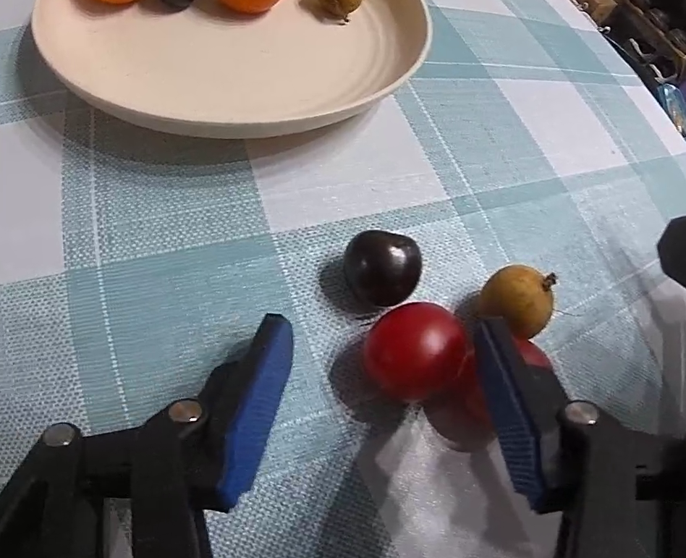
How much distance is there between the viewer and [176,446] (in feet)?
0.234

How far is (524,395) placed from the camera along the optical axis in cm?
8.3

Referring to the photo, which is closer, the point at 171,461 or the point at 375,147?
the point at 171,461

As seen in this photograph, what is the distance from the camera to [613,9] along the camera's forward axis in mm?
1346

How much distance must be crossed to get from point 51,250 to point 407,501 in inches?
6.17

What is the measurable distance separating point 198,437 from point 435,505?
0.102m

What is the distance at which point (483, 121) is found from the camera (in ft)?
0.779

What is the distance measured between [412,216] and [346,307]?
0.055m

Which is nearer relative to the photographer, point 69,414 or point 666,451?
point 666,451

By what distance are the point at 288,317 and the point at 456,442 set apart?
0.254 ft

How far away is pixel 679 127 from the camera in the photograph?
2.839 feet

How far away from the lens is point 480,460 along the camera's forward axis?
154mm

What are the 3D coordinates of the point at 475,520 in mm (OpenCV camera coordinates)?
(46, 92, 143)

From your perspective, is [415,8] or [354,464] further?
[415,8]

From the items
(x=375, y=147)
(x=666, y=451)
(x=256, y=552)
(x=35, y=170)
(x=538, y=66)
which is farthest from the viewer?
(x=538, y=66)

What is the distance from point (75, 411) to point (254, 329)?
0.233 ft

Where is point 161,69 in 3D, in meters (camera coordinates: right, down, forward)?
(-0.091, -0.098, 0.187)

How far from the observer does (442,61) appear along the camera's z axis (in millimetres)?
252

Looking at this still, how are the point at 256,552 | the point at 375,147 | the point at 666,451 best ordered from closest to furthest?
the point at 666,451 → the point at 256,552 → the point at 375,147

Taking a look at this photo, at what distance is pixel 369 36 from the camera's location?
0.762 feet

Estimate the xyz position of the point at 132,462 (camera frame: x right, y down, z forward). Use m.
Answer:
(-0.037, 0.033, 0.066)

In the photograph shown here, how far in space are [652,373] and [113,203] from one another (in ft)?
0.892

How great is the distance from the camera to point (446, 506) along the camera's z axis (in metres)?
0.144
